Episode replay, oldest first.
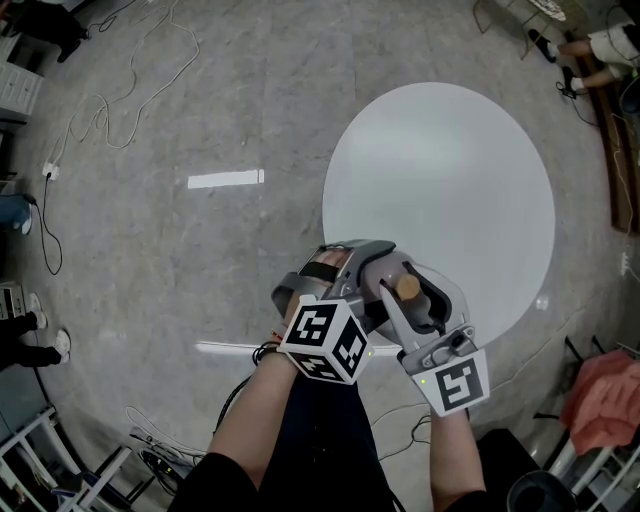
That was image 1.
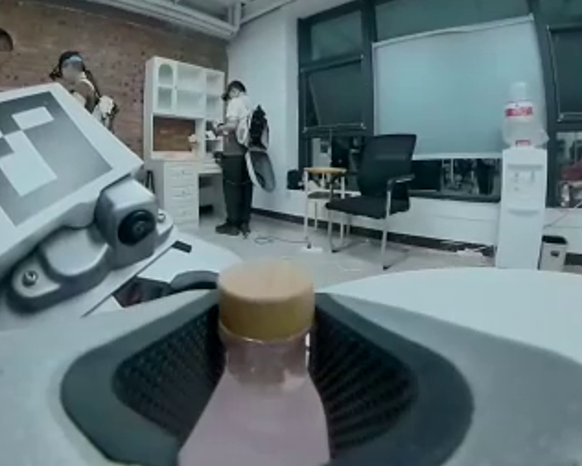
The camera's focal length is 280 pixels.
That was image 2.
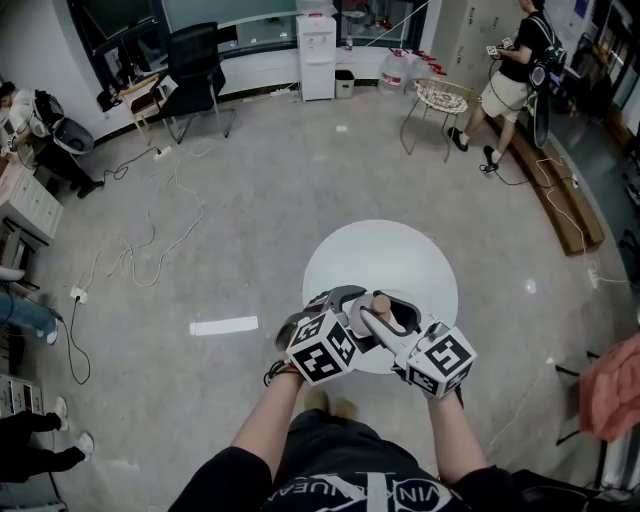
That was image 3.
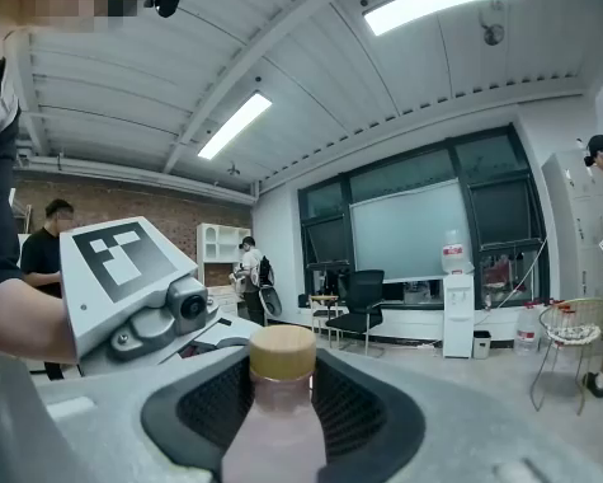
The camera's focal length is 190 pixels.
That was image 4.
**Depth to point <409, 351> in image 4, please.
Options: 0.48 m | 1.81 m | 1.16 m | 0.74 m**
1.81 m

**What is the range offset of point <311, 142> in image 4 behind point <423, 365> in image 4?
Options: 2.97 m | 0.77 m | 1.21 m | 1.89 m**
1.21 m

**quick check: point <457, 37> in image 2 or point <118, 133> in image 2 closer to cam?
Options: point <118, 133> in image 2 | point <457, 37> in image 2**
point <457, 37> in image 2

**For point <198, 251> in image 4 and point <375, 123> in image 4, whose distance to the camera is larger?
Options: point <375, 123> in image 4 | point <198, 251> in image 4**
point <198, 251> in image 4

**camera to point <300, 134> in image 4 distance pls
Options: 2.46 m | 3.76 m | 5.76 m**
2.46 m

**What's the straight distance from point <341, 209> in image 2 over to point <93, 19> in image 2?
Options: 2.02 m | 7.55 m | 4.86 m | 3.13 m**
3.13 m

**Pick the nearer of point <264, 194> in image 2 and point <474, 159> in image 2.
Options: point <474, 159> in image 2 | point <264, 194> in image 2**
point <474, 159> in image 2

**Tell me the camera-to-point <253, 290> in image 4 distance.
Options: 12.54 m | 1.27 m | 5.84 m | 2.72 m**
2.72 m

